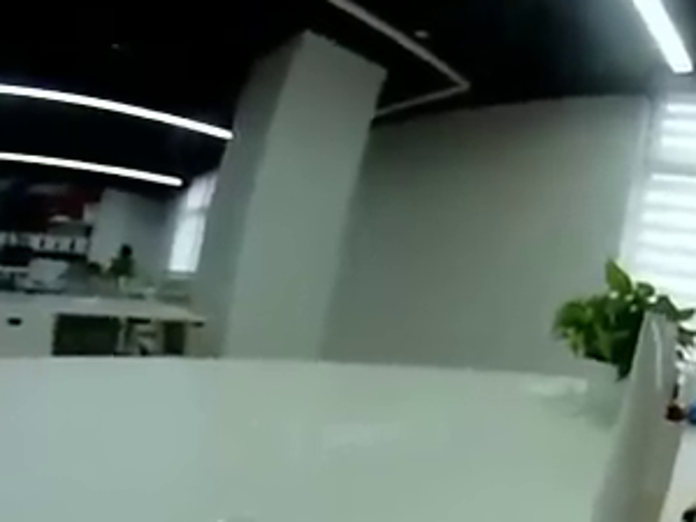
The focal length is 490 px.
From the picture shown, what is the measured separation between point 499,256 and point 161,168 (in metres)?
4.589

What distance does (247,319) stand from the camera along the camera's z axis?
3085 millimetres

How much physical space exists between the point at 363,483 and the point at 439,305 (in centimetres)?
317.8

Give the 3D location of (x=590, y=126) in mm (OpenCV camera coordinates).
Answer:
(1503, -984, 2940)

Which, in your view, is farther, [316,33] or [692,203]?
[316,33]

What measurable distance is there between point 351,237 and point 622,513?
4336mm

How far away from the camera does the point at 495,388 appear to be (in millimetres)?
1228

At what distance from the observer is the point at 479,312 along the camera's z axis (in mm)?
3248

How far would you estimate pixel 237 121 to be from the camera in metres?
3.605

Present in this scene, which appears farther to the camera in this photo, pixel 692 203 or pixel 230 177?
pixel 230 177

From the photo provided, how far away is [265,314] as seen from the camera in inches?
124.49

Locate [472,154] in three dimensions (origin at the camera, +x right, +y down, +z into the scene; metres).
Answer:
(0.892, -0.843, 3.672)

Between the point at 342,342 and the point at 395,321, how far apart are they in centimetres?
67.6

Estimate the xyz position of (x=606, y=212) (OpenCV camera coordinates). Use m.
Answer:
(1.520, -0.364, 2.706)

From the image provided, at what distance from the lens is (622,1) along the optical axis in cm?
223.5

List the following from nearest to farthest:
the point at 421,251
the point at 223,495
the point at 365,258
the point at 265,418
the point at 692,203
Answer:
the point at 223,495, the point at 265,418, the point at 692,203, the point at 421,251, the point at 365,258

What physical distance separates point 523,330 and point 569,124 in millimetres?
1481

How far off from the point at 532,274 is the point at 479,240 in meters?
0.527

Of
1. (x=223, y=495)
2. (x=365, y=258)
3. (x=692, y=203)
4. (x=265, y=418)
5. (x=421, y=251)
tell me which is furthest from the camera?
(x=365, y=258)

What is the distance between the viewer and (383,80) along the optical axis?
11.832 feet

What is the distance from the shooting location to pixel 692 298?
7.158ft

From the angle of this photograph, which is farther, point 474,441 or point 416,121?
point 416,121

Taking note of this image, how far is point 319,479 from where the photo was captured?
421 mm
